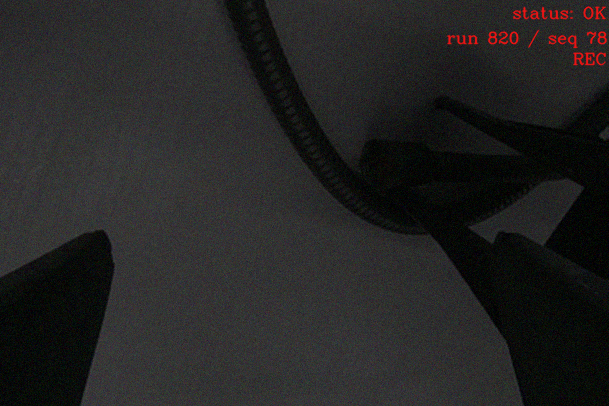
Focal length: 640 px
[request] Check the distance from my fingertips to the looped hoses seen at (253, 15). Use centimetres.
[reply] 10.0 cm
